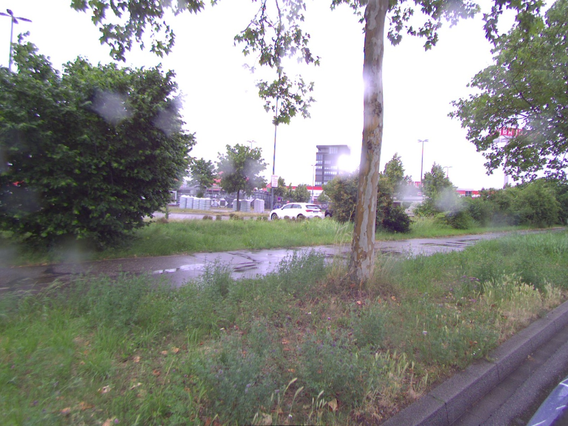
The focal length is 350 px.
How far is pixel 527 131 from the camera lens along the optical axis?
15952 mm

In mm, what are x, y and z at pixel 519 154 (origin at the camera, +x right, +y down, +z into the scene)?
(10542, -2537, 15637)

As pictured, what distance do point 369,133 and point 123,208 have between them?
21.1 ft

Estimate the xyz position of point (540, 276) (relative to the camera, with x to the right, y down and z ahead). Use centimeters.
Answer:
(493, 117, 673)

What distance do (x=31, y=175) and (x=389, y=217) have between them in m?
15.1

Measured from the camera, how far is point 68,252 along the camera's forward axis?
27.7 feet

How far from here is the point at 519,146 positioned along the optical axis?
17.2 m

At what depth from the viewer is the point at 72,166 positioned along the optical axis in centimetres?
784

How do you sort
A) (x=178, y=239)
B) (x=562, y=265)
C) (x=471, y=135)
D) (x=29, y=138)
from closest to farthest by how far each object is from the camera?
1. (x=29, y=138)
2. (x=562, y=265)
3. (x=178, y=239)
4. (x=471, y=135)

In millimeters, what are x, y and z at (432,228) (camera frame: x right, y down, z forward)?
(8571, 838, 20242)

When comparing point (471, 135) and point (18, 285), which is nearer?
point (18, 285)

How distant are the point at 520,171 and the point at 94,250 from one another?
59.5 ft

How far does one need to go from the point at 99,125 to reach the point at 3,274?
4.81 m

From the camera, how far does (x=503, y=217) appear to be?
27.7 m

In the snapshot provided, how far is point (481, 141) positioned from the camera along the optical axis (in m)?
16.9

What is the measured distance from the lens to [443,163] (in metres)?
37.4

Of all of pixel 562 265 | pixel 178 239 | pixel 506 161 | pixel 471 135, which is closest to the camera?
pixel 562 265

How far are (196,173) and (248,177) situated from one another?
21.5m

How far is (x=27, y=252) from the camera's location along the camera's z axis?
7.82 metres

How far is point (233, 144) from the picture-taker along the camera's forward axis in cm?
3717

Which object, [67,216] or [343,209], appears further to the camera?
[343,209]

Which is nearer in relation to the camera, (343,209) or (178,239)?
(178,239)

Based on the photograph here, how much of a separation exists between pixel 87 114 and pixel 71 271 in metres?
3.38
